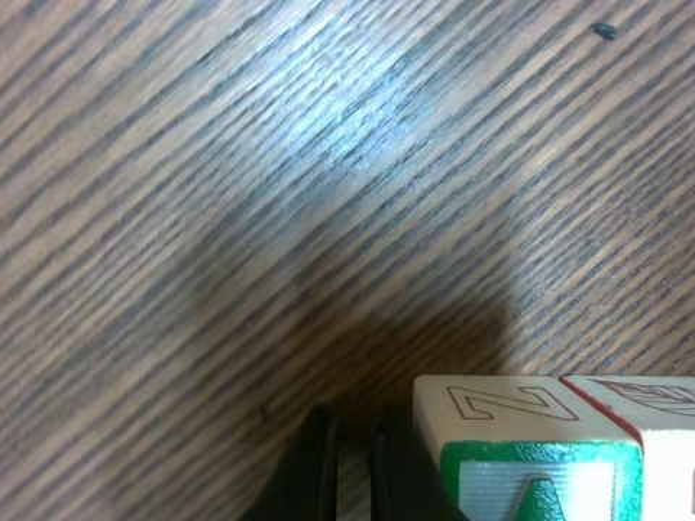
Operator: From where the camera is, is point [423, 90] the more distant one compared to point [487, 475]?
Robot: yes
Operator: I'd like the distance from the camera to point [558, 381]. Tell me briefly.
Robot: Estimated at 9.3cm.
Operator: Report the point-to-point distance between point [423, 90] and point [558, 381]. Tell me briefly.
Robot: Best guess: 6.4cm.
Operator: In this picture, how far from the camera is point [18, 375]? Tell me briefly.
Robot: About 9.9cm.
